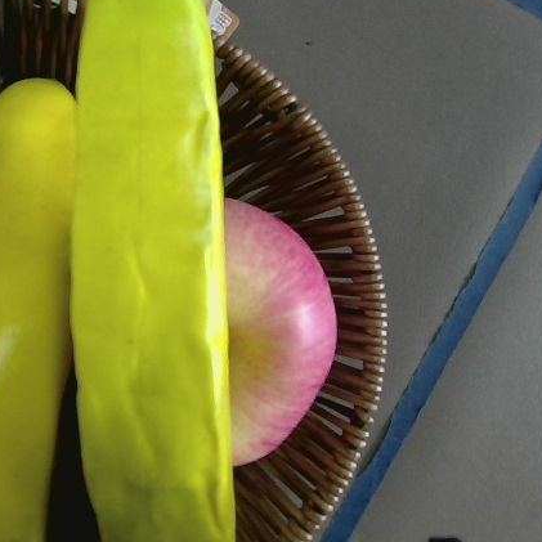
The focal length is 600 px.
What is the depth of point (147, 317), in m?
0.126
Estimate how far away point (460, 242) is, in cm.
24.5
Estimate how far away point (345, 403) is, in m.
0.212
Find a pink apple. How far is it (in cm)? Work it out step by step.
Position in the image: (280, 298)
Opposite edges: (279, 219), (285, 436)
Size in pixels = sqrt((285 - 279)**2 + (436 - 219)**2) = 217 px
Physical size ~ 6.3 cm
Depth = focal length * physical size / size in pixels = 600 * 6.3 / 217 = 17.4 cm
